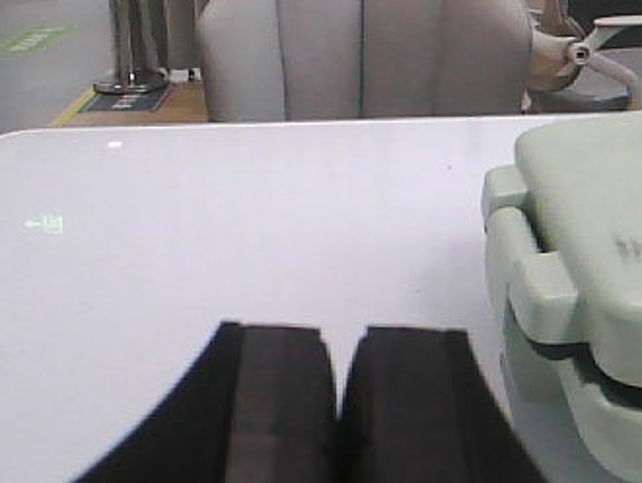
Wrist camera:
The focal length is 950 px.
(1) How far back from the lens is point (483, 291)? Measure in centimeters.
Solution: 59.1 centimeters
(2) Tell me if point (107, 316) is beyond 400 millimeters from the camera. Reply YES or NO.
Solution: YES
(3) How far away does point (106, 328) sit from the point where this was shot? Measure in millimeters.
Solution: 567 millimeters
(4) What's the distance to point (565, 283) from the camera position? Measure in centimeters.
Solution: 39.5 centimeters
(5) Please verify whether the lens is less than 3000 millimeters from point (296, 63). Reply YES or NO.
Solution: YES
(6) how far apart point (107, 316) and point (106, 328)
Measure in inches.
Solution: 0.6 inches
